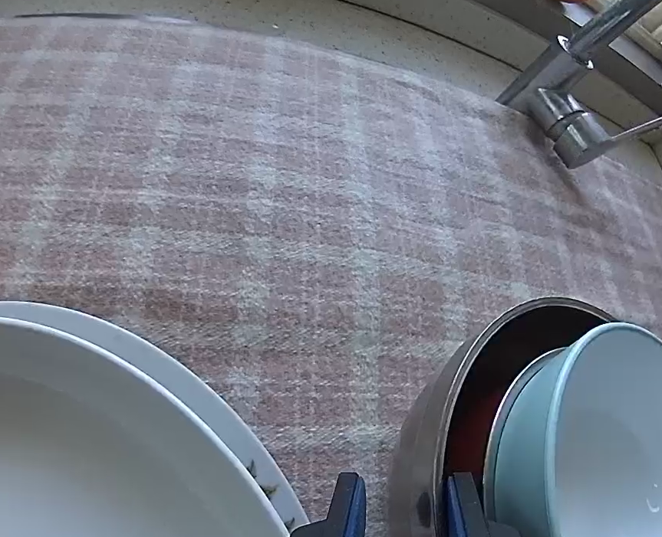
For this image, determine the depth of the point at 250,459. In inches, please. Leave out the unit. 5.3
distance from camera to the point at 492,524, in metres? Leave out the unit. 0.086
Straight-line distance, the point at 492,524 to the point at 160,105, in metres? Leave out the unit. 0.229
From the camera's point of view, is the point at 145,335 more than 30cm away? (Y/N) N
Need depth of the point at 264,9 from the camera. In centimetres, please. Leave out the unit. 34.9
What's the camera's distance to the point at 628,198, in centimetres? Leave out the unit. 37.4
